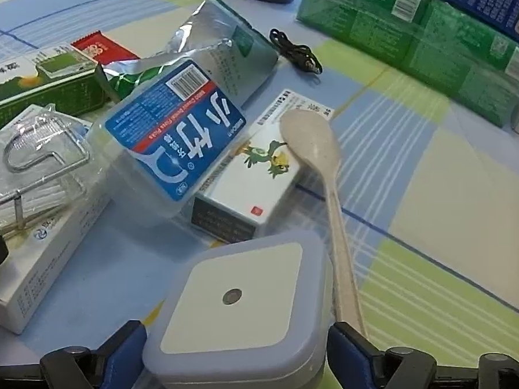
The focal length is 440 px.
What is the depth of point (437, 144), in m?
0.339
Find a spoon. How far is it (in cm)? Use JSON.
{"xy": [308, 132], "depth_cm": 24.6}
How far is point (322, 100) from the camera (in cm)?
34.2
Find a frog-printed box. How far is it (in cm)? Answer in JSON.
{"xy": [237, 200], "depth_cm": 20.9}
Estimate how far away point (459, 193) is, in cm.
29.8
